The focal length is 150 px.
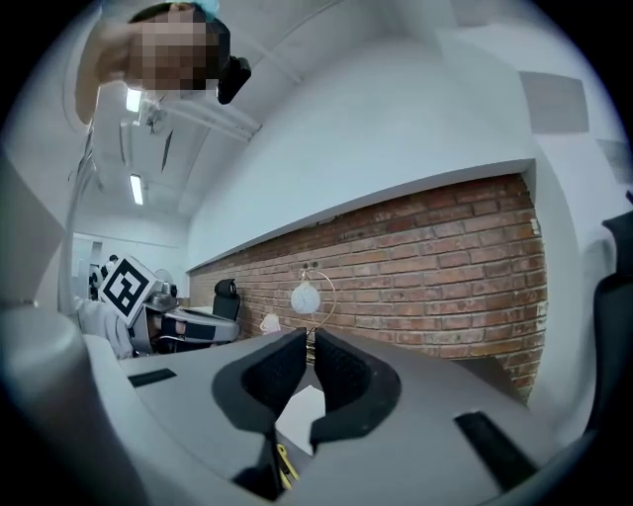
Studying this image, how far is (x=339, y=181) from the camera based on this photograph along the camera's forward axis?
0.628 metres

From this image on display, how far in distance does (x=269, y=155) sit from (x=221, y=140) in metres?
1.461

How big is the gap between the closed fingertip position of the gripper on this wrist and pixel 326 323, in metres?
0.707

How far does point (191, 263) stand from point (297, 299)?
3.285 meters

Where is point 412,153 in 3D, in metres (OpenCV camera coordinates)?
(0.372, -0.386, 0.437)

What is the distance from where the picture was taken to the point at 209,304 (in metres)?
2.003

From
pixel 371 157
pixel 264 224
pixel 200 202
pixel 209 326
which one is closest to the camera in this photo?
pixel 209 326

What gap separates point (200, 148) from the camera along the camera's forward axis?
5.572ft

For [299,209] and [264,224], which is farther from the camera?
[264,224]

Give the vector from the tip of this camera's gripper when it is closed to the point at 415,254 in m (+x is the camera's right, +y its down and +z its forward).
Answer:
(0.415, -0.059, 0.424)

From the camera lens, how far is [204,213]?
2.292 metres

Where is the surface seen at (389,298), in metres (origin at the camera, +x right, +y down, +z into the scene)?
(0.315, 0.180, 0.575)

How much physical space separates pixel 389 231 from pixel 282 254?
69.0 cm

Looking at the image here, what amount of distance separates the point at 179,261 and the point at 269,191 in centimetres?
406.3

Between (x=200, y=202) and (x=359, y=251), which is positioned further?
(x=200, y=202)

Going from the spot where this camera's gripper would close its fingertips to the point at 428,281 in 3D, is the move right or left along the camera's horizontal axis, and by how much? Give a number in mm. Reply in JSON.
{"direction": "right", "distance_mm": 448}

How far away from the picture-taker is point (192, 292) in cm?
303.0

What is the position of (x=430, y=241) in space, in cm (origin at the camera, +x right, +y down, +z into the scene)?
(45.9, -5.7, 49.9)

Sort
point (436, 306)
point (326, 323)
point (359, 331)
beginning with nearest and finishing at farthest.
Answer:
point (436, 306) → point (359, 331) → point (326, 323)

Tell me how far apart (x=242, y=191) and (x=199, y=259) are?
5.404 feet

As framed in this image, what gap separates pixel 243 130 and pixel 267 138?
53.8cm

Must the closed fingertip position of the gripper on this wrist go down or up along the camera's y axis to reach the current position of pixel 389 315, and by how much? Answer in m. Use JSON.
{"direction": "down", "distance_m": 0.198}

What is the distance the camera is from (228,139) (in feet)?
5.500

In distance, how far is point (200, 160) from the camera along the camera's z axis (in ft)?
6.310

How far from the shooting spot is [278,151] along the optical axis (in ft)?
3.250

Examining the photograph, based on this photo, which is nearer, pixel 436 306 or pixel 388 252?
pixel 436 306

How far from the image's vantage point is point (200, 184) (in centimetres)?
249.2
